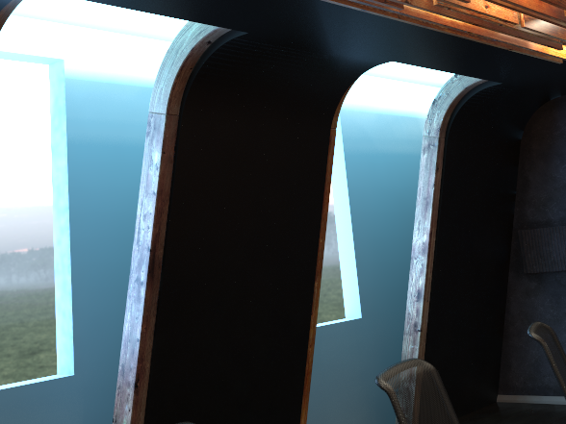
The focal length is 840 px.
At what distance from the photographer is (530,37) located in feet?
17.6

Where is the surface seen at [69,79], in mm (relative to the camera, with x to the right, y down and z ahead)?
(-1588, -981, 6254)

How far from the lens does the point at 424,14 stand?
15.3 ft

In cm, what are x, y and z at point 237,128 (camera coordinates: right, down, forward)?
(-32, -57, 581)

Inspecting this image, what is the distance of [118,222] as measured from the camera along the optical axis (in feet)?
21.3

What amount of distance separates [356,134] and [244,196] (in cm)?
317

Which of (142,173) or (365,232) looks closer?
(142,173)

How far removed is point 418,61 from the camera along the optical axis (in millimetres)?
6237

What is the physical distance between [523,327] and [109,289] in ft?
15.5

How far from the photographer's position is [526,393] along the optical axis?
9.15m

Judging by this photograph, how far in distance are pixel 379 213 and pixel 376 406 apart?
1877 mm

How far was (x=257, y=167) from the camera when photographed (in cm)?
602

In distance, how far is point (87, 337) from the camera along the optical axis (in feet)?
20.4

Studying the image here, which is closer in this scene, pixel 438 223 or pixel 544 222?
pixel 438 223

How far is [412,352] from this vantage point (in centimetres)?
810

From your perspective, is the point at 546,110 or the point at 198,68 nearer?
the point at 198,68

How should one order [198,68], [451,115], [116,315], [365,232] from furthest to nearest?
[365,232] → [451,115] → [116,315] → [198,68]

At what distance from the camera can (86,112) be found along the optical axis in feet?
20.8

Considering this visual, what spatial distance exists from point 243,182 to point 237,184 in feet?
0.18

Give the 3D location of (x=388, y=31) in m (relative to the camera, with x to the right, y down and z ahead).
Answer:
(0.67, -1.14, 5.27)

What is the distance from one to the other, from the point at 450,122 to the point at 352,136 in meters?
1.29

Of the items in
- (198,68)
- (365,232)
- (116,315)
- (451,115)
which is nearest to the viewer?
(198,68)

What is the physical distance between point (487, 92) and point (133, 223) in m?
3.48
